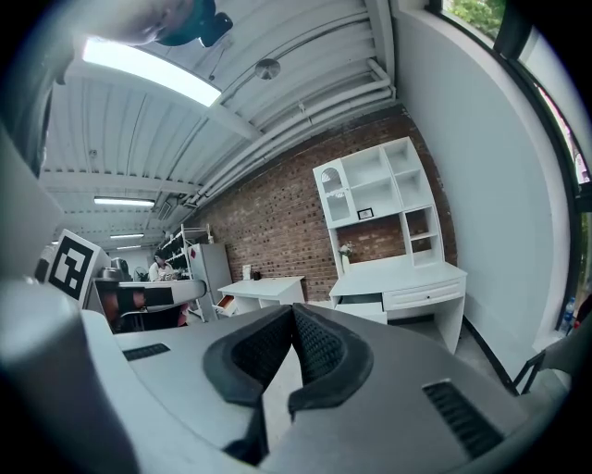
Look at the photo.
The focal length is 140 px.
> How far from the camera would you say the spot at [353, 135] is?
About 141.5 centimeters from the camera.
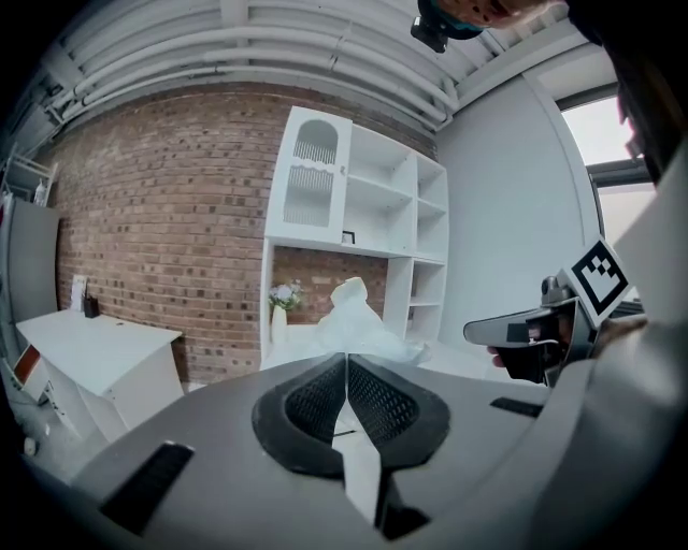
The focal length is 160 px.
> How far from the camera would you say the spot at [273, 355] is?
About 63.9 centimeters from the camera.
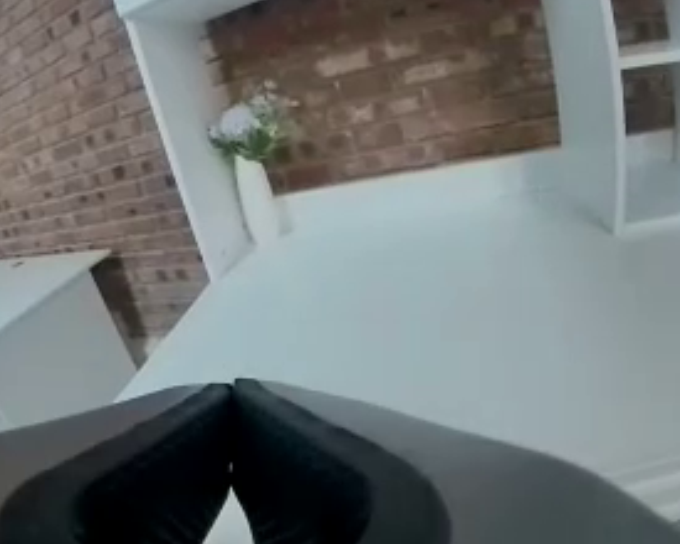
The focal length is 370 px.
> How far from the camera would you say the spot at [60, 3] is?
About 64.9 centimeters from the camera.
